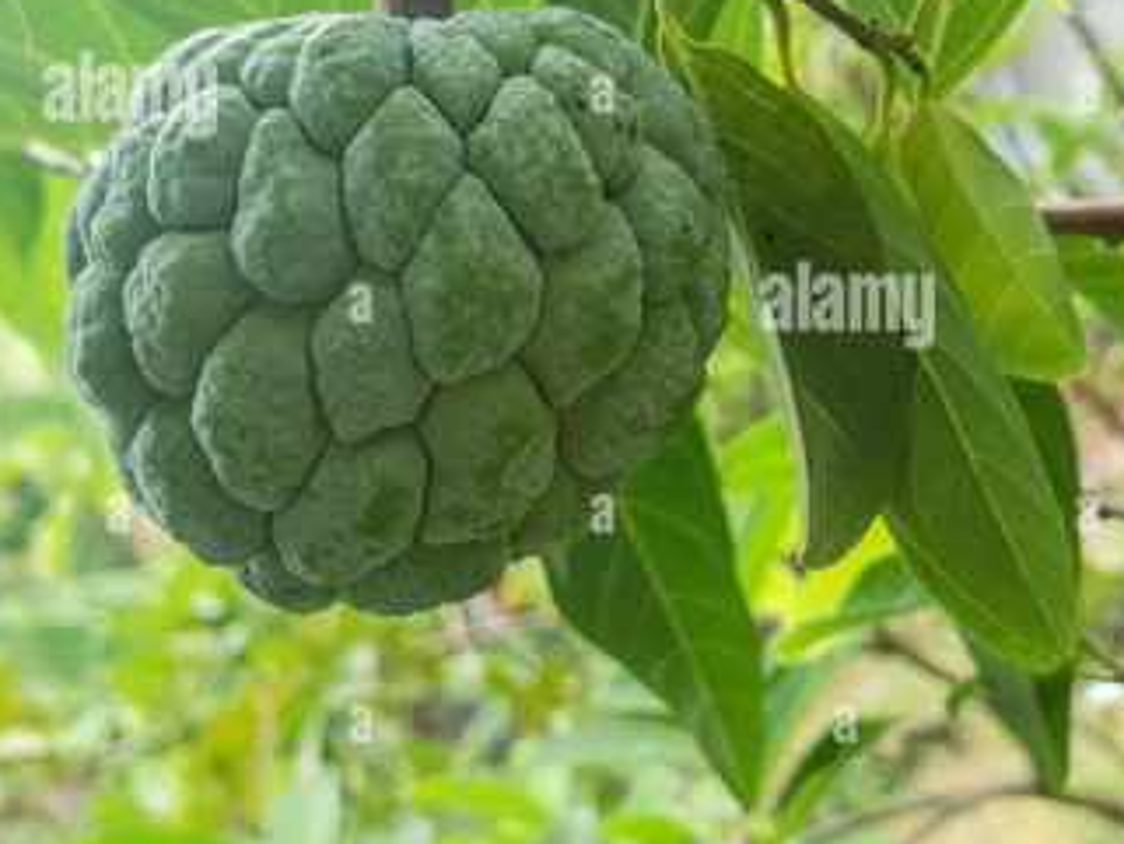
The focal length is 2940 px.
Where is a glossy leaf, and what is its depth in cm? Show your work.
Pixel: (810, 250)
Opposite edges: (751, 68), (866, 527)
Size in pixels = √((866 − 751)² + (527 − 68)²) = 473 px
Real size ≈ 6.3 cm
Distance = focal length × real size ÷ size in pixels = 2940 × 6.3 ÷ 473 = 39.2 cm
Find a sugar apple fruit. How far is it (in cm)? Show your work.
Pixel: (397, 292)
Opposite edges: (103, 411), (719, 159)
Size in pixels = √((719 − 103)² + (411 − 159)²) = 666 px
Real size ≈ 8.1 cm
Distance = focal length × real size ÷ size in pixels = 2940 × 8.1 ÷ 666 = 35.8 cm
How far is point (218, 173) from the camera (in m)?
0.36
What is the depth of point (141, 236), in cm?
36.0
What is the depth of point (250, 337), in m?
0.35
